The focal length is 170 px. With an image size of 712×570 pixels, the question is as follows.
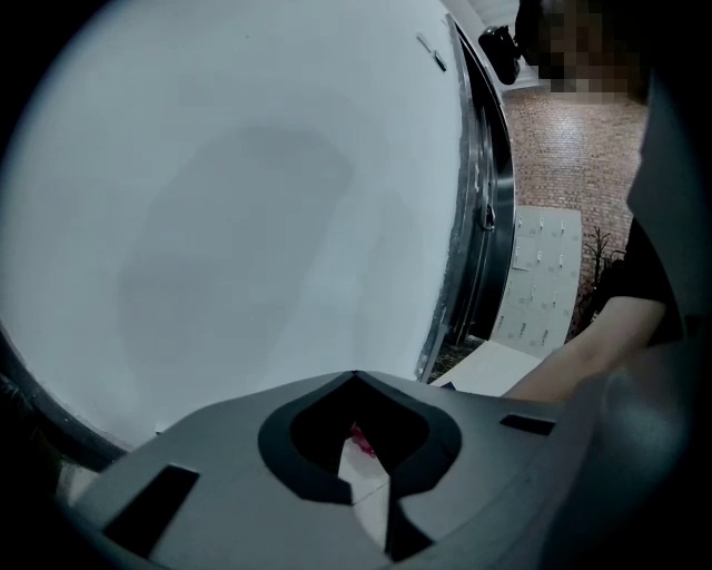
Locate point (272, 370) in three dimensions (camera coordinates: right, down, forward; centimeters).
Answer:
(-12.1, 13.1, 21.0)

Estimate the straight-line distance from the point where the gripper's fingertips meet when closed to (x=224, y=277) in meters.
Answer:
0.172

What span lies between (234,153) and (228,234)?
9.4 cm

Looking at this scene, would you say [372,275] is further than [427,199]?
No

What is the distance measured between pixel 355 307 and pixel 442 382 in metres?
0.737

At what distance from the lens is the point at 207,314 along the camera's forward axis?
0.152m

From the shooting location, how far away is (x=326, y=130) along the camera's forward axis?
0.628 feet

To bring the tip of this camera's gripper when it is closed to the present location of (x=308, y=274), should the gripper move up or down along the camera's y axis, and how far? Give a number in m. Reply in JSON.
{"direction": "up", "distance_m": 0.061}

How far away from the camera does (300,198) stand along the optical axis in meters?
0.196

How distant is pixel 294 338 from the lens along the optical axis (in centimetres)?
22.5

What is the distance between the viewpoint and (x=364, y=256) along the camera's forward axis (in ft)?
0.901

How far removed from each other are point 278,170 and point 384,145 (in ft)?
0.663

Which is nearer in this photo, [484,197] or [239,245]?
[239,245]

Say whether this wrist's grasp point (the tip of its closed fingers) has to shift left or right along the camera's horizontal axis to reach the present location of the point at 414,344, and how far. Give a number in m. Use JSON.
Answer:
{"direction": "right", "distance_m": 0.155}

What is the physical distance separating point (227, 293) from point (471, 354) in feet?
5.102

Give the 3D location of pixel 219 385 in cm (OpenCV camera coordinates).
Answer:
(-18.2, 14.2, 16.5)

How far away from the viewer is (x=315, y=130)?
18.3 centimetres

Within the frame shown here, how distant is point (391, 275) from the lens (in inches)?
12.73

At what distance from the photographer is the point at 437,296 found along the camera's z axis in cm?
46.8

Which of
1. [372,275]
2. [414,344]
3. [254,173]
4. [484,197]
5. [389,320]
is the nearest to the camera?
[254,173]

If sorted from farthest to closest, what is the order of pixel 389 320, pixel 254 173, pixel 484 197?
pixel 484 197 → pixel 389 320 → pixel 254 173

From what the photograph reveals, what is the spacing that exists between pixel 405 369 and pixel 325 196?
470 millimetres

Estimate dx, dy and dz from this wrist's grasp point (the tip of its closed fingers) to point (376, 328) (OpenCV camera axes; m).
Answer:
(0.033, 0.046, 0.218)

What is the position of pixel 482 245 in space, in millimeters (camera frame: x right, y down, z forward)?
(1037, -281, 1178)

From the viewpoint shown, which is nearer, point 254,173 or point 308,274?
point 254,173

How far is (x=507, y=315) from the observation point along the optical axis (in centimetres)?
164.5

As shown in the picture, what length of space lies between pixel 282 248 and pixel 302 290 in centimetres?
6.1
